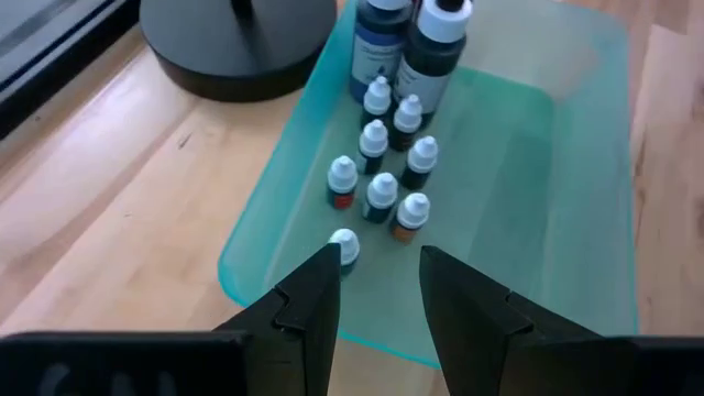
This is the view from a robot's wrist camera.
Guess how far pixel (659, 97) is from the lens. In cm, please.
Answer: About 30.8 centimeters from the camera.
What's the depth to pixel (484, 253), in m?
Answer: Approximately 0.237 meters.
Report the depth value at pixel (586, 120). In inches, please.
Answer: I'd say 10.0 inches.
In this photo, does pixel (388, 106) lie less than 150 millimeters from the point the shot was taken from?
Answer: no
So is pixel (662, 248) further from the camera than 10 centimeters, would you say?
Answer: yes
